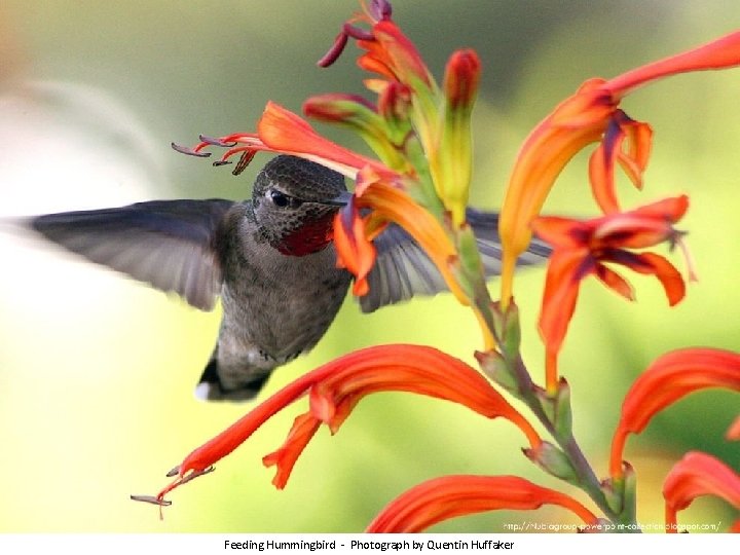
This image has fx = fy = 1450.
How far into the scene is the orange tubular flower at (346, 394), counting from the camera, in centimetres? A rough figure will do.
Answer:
26 centimetres
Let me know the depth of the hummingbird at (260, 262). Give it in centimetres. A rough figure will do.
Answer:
33 centimetres
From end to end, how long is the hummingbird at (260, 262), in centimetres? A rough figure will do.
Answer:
12 centimetres
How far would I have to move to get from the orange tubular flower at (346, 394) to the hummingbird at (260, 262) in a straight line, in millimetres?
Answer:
76 millimetres
